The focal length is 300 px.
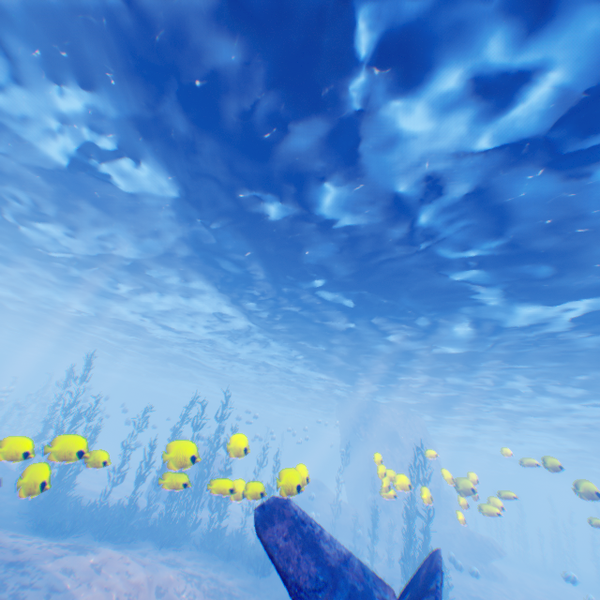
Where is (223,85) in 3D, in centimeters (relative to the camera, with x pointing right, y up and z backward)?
(-190, 533, -746)

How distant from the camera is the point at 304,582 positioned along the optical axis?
4.07 meters

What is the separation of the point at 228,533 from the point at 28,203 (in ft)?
69.8

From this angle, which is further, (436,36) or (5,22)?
(5,22)

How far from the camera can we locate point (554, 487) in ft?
232

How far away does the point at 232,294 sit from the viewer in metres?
17.7

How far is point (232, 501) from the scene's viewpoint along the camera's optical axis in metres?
32.2

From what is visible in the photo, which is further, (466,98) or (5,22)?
(5,22)

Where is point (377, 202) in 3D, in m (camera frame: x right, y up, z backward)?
(2.46, 3.12, -9.55)

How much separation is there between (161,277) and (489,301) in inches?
672

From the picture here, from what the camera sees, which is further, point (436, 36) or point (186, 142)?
point (186, 142)

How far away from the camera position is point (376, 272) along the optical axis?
12.8 m

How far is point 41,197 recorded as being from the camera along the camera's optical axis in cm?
1322

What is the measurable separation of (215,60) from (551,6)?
6594 mm

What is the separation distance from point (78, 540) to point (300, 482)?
13.6 metres

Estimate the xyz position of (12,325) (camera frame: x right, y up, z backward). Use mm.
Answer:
(-38402, -3446, -40094)

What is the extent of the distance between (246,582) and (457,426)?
30.6 metres

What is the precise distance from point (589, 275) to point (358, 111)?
9812 mm

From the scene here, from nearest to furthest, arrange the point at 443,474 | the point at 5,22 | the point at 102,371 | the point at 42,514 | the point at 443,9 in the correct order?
the point at 443,9, the point at 5,22, the point at 443,474, the point at 42,514, the point at 102,371

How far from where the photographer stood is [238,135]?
855 centimetres

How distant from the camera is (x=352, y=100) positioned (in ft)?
23.4

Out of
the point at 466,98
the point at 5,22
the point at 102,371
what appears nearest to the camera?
the point at 466,98

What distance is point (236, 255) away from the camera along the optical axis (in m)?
13.9
